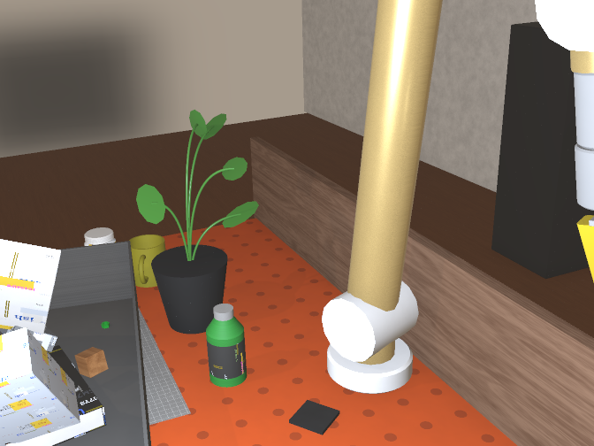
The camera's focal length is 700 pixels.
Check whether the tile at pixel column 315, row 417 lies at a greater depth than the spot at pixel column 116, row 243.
No.
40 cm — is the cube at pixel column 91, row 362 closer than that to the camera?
No.
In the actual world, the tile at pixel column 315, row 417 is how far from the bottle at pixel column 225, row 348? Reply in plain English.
As the crow flies, the tile at pixel column 315, row 417 to the bottle at pixel column 225, row 348 is 16.4 cm.
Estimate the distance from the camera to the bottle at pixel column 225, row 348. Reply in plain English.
Judging by eye, the bottle at pixel column 225, row 348 is 103.2 cm from the camera.
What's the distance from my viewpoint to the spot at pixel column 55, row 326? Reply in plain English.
Along the camera's viewing axis, the spot at pixel column 55, row 326 is 122.9 cm out.
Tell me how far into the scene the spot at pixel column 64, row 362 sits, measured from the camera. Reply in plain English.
The spot at pixel column 64, row 362 appears at a camera distance of 106.4 cm.
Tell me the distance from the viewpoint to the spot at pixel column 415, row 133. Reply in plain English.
Judging by eye, the spot at pixel column 415, row 133 is 89.8 cm from the camera.
